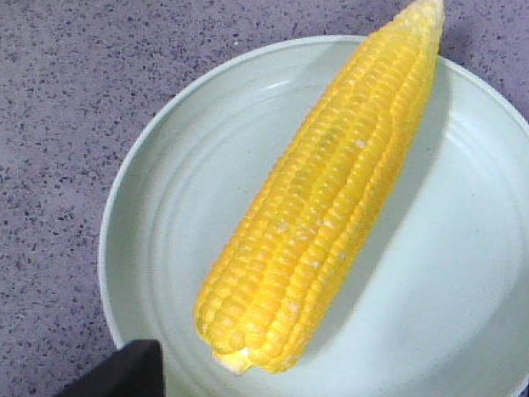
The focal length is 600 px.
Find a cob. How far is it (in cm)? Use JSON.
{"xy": [273, 282], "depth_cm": 21.6}
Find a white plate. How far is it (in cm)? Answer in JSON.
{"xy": [416, 358], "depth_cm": 25.2}
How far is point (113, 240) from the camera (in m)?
0.254
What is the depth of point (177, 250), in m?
0.269
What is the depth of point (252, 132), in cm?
28.9
